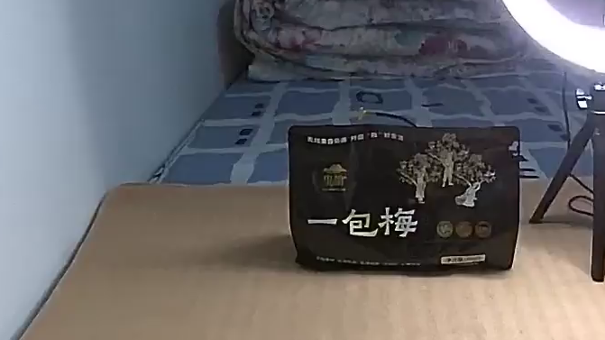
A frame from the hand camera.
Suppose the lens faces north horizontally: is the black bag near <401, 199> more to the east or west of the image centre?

East.

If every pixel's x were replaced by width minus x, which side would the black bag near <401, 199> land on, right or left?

Left.

